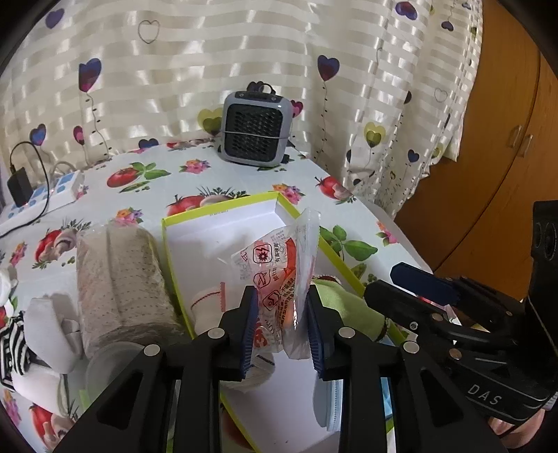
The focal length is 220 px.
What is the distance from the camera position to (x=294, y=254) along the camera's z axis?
0.394 feet

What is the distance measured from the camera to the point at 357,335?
2.95 inches

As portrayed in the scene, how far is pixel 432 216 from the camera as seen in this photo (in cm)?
73.7

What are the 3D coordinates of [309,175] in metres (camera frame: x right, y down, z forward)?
(0.058, -0.114, 0.386)

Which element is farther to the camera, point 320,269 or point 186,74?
point 186,74

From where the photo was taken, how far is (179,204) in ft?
0.905

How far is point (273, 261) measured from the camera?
0.407 ft

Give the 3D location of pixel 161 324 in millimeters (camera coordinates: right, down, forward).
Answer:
(-77, 58, 119)

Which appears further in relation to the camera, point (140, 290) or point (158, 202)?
point (158, 202)

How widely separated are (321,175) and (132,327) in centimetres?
37.6

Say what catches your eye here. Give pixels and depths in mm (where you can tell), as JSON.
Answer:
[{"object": "grey heater", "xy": [256, 127], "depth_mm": 317}, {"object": "striped sock", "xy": [10, 348]}, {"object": "beige rolled towel", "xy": [122, 279], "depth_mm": 121}, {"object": "power strip", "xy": [42, 199]}]

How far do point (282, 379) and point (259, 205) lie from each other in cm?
19.9

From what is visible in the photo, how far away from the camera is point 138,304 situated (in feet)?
0.380

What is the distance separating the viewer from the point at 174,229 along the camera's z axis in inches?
8.60

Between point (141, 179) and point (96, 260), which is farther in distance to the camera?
point (141, 179)

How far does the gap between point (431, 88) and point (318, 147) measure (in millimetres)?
472

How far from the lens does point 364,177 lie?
681 mm

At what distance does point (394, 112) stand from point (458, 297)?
0.580 metres
